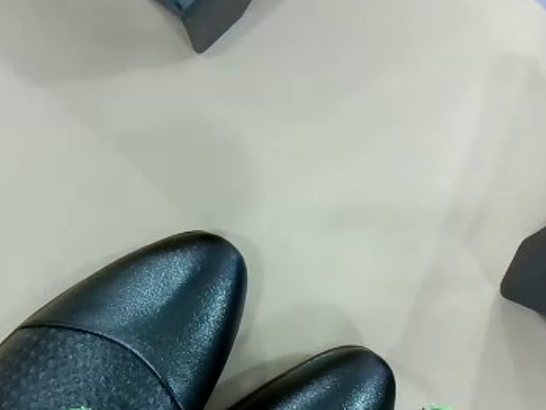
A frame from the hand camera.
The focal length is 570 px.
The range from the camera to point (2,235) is 246 millimetres.
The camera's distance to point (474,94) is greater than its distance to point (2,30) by 50 millimetres.
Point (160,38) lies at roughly 286 millimetres from the camera.
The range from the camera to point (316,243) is 277 millimetres.
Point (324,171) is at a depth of 286 millimetres.
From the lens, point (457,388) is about 274 millimetres away.
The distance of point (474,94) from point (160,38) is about 183 millimetres.
